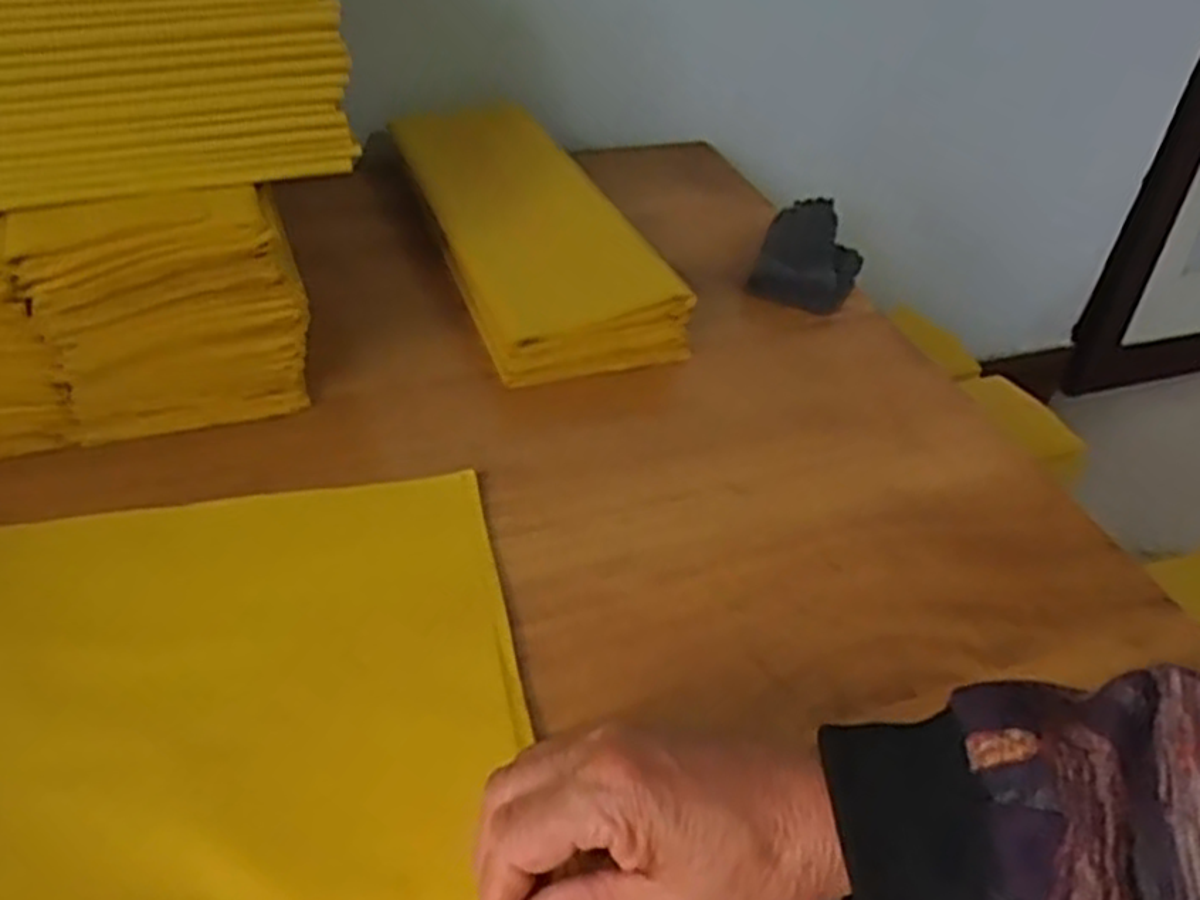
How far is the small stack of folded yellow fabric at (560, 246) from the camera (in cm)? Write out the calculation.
Edge pixels: (499, 104), (616, 372)
Physical size ≈ 21.1 cm
Apparent size = √((616 - 499)² + (372 - 104)²) = 292 px
Focal length ≈ 970 px
Distance = focal length × physical size / apparent size = 970 × 21.1 / 292 = 70.1 cm
